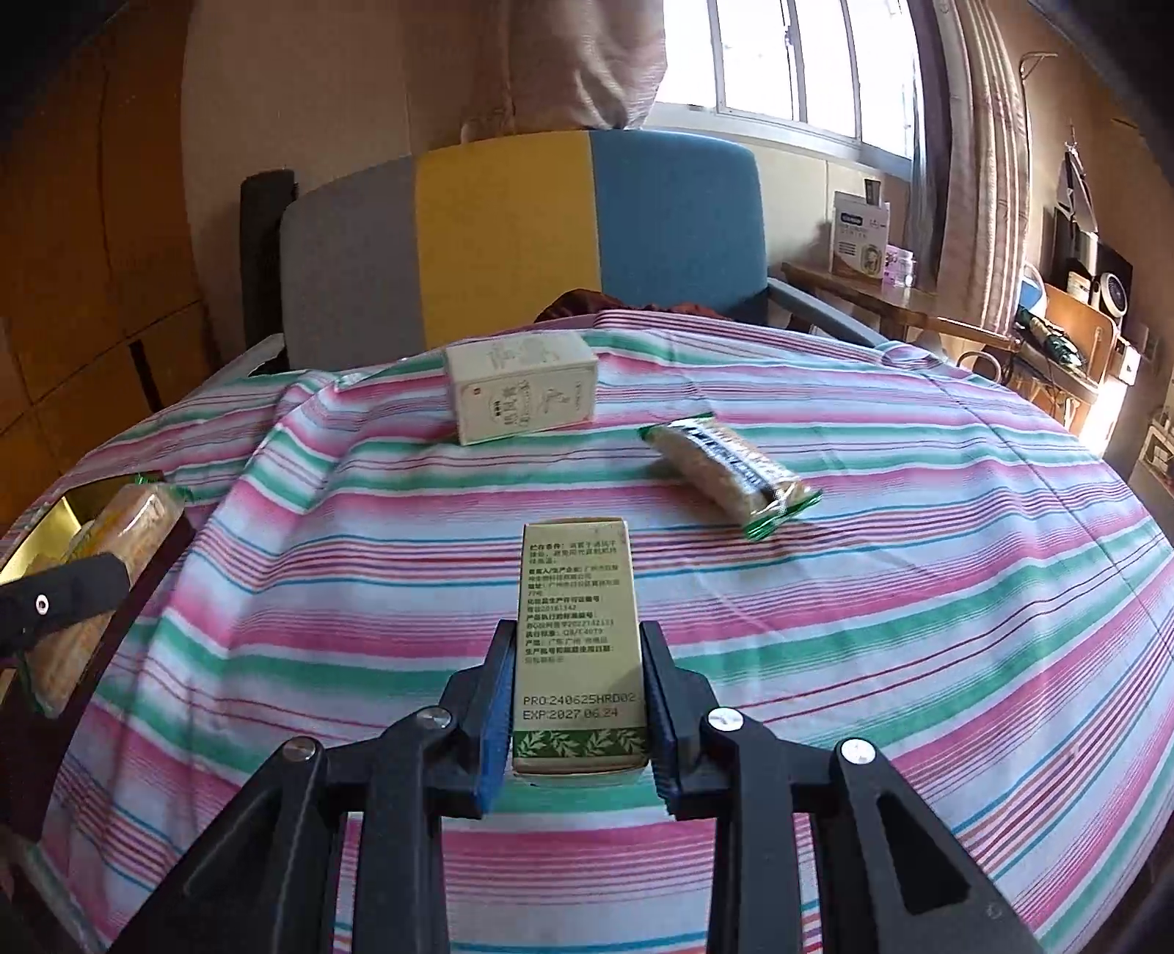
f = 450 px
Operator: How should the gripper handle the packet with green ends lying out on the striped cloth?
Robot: Gently, without crushing it
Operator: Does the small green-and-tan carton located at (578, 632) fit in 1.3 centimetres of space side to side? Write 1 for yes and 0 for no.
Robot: 0
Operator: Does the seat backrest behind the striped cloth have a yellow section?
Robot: Yes, in the middle
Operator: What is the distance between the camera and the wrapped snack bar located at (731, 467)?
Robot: Approx. 22.8 centimetres.
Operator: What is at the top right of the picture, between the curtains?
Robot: A window
